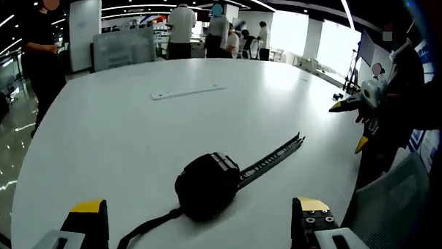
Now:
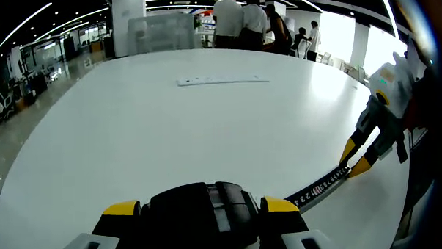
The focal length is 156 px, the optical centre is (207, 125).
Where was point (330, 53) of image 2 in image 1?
[283, 49]
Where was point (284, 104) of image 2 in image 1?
[242, 106]
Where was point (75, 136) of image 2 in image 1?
[78, 154]
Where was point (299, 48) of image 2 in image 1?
[251, 47]
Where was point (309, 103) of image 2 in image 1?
[263, 102]
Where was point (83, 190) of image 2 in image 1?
[108, 195]
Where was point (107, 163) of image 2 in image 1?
[121, 170]
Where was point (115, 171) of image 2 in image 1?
[131, 174]
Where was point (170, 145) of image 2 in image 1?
[167, 148]
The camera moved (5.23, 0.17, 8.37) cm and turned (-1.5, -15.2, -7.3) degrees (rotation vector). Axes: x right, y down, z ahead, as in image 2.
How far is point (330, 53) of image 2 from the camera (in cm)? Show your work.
Match in image 1: (283, 49)
Lens distortion: too large to triangulate
Depth by eye: about 343.8 cm
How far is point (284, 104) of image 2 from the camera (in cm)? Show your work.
Match in image 1: (242, 106)
Lens distortion: too large to triangulate
Depth by eye: about 34.5 cm
